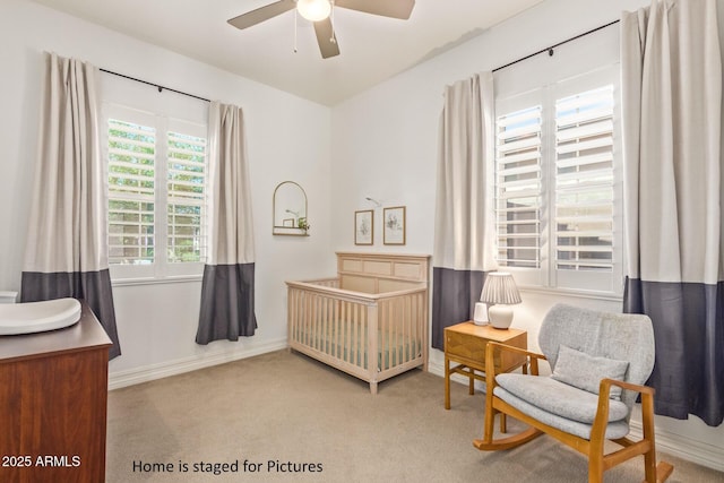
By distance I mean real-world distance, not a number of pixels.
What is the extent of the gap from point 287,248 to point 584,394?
3029 mm

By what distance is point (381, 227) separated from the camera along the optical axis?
375 centimetres

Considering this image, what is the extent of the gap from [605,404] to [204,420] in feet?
7.58

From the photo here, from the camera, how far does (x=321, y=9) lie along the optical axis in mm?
1798

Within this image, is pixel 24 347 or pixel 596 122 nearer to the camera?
pixel 24 347

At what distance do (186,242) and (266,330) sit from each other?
1.24 m

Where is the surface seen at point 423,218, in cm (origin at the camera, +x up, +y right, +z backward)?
(21, 58, -334)

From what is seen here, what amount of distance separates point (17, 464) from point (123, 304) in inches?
71.4

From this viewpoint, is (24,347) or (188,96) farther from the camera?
(188,96)

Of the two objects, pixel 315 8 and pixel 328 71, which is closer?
pixel 315 8

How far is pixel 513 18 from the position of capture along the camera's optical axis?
106 inches

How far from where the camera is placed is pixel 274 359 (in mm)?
3582

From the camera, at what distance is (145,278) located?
3.02 meters

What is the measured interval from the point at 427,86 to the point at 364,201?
1.32m

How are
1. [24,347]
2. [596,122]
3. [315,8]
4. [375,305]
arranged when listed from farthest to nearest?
[375,305]
[596,122]
[315,8]
[24,347]

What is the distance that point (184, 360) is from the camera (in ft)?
10.7

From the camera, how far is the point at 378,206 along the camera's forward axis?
149 inches

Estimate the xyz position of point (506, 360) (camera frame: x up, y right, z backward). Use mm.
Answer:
(-770, 935, -2305)

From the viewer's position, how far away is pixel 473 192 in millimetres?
2771

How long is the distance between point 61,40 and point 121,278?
1836 millimetres

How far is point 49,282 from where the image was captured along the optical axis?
8.06 ft

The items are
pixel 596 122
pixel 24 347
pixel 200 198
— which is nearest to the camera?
pixel 24 347

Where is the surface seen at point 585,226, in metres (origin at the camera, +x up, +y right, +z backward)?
(0.10, 1.46, -2.32)
